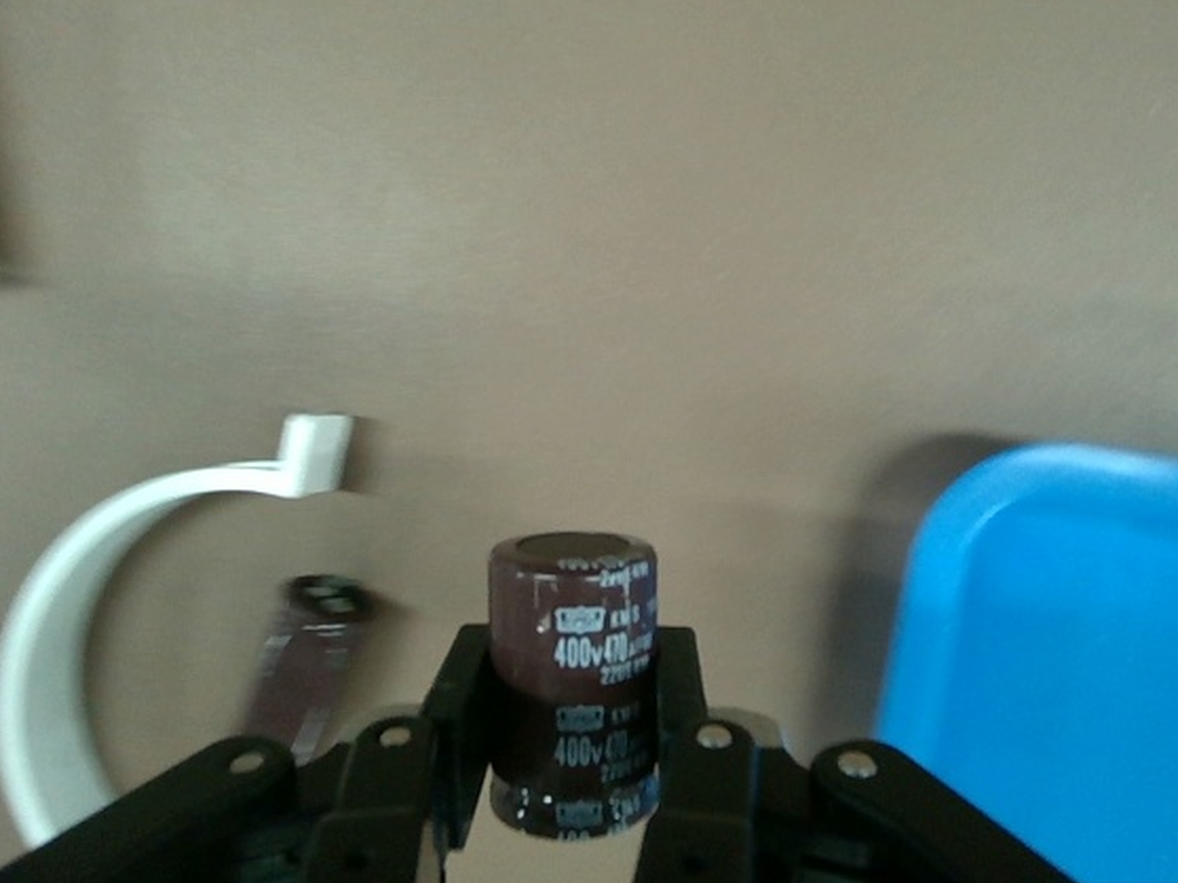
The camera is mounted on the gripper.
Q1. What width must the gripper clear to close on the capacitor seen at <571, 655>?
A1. 2.7cm

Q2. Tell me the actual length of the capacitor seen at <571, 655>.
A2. 5.0cm

